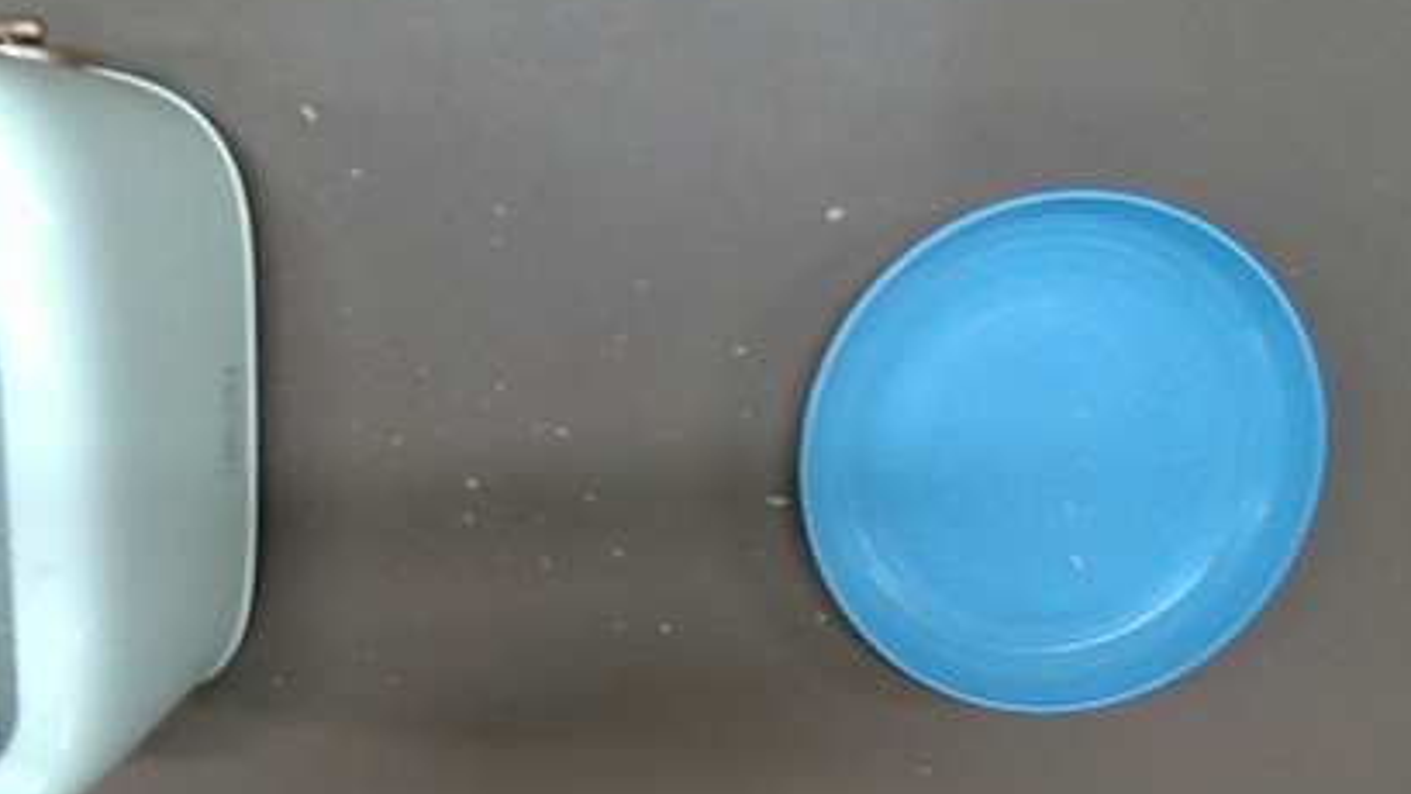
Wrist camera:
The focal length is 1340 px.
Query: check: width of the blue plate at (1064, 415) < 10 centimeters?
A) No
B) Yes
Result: A)
